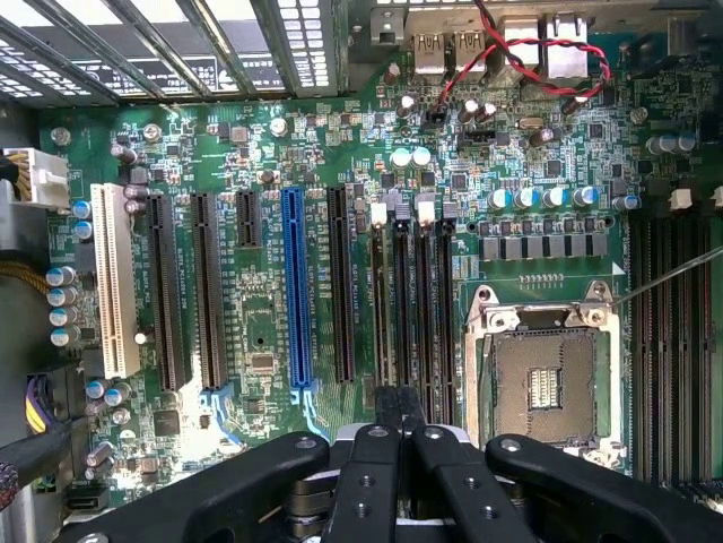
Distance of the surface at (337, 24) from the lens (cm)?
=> Maybe 14.5 centimetres.
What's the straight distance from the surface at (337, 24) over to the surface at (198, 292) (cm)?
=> Estimated: 12.6 centimetres.
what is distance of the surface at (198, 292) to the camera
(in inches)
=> I'd estimate 8.0 inches.
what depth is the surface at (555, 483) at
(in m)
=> It's about 0.091 metres away.
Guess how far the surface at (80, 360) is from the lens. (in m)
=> Roughly 0.206 metres.
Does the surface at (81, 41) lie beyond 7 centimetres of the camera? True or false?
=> True
